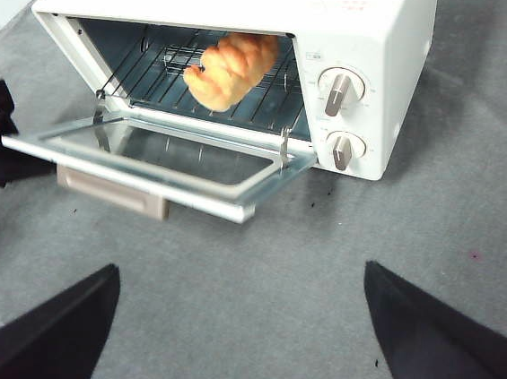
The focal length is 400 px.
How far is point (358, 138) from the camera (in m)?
0.360
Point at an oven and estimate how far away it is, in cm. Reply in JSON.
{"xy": [369, 19], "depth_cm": 27.7}
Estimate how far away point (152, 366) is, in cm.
38.3
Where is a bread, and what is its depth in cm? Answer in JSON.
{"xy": [230, 67], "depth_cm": 37.7}
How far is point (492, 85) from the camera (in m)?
0.466
